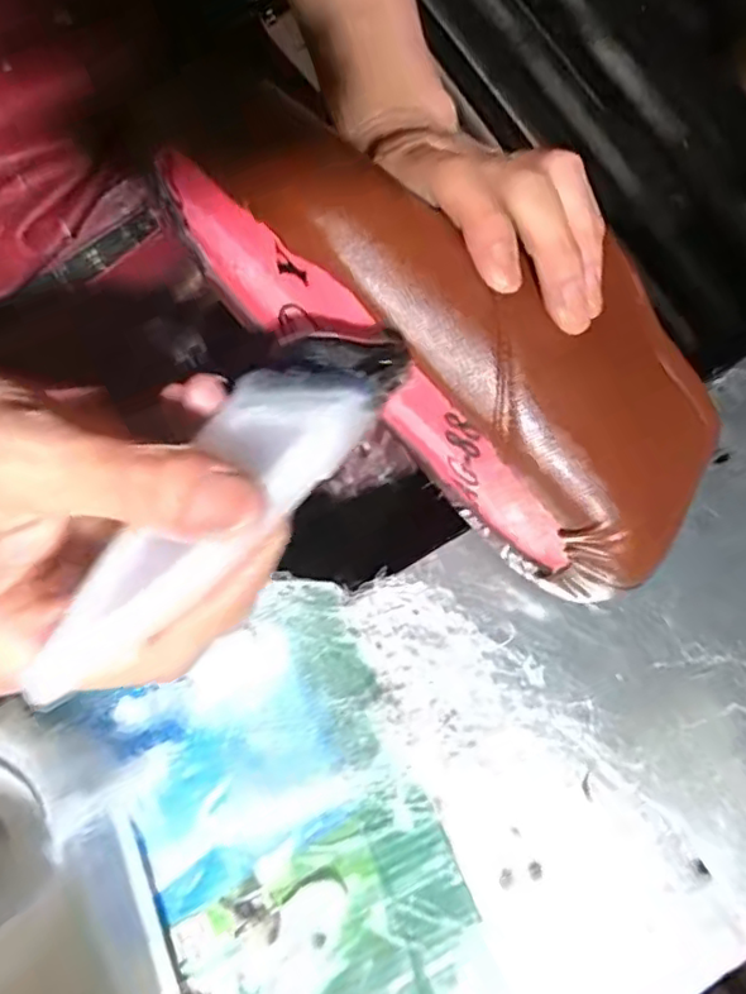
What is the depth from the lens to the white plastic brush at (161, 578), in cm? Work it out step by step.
Edge pixels: (357, 339), (49, 704)
Physical size parallel to the image plane ≈ 13.7 cm
Size in pixels = √((357 − 49)² + (704 − 339)²) = 478 px
Focal length ≈ 710 px
Distance = focal length × physical size / size in pixels = 710 × 13.7 / 478 = 20.3 cm
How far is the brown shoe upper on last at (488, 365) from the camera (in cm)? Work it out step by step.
Edge pixels: (180, 93), (670, 544)
Physical size parallel to the image plane ≈ 24.4 cm
Size in pixels = √((670 − 180)² + (544 − 93)²) = 666 px
Distance = focal length × physical size / size in pixels = 710 × 24.4 / 666 = 26.0 cm
